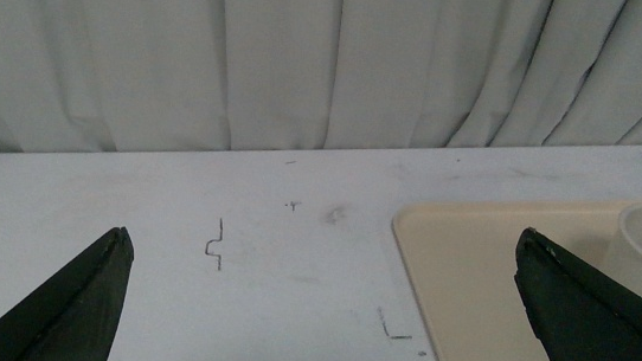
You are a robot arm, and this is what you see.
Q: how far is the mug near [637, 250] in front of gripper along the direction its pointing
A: 16 cm
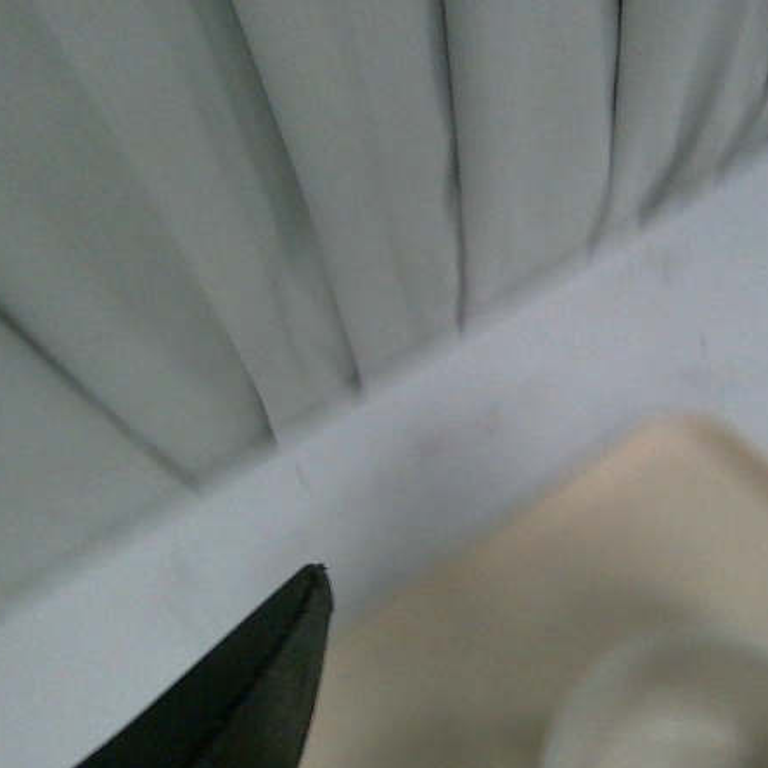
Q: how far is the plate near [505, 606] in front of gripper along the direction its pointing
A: 15 cm
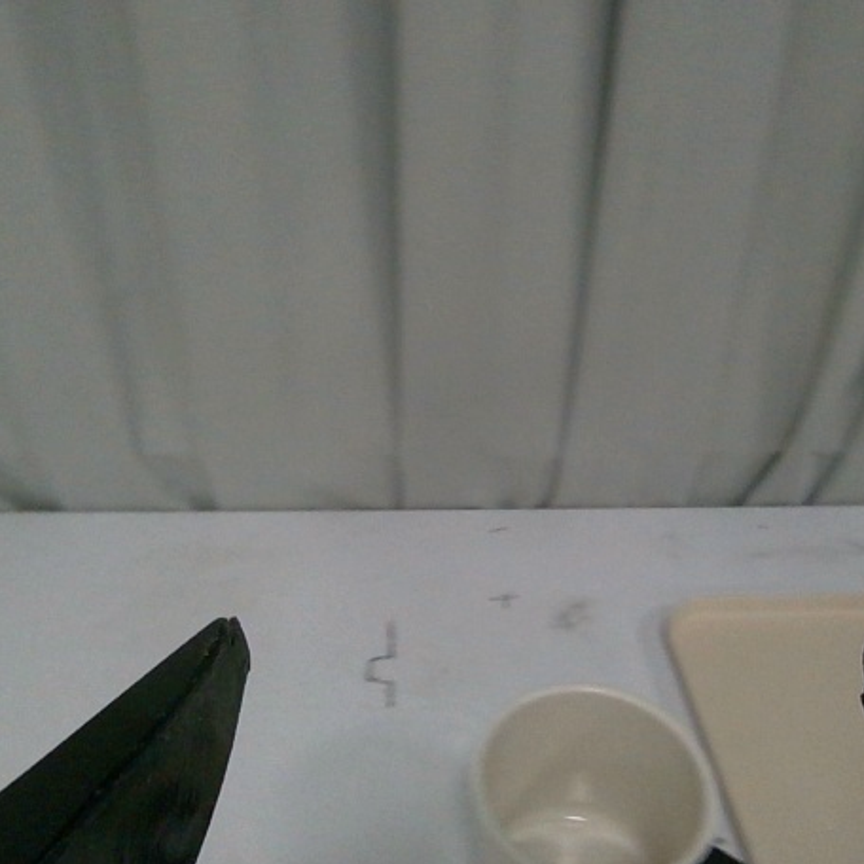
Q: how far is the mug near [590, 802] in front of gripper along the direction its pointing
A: 16 cm
